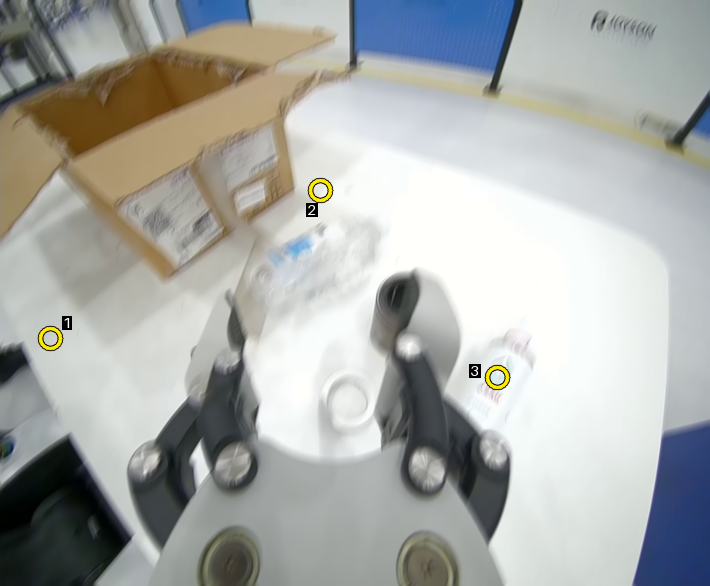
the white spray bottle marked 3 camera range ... 8 in
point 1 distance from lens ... 12 in
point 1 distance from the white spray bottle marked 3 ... 19 in
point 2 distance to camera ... 17 in
